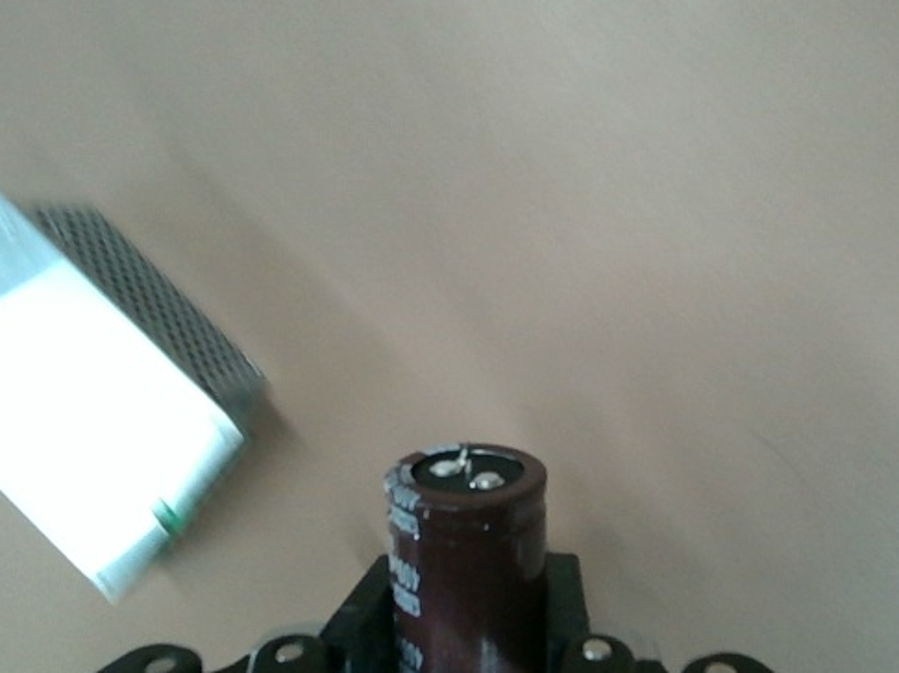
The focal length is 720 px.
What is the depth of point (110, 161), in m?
0.292
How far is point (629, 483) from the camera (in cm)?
26.4
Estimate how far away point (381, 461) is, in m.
0.285
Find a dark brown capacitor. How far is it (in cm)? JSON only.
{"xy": [467, 553], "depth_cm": 12.2}
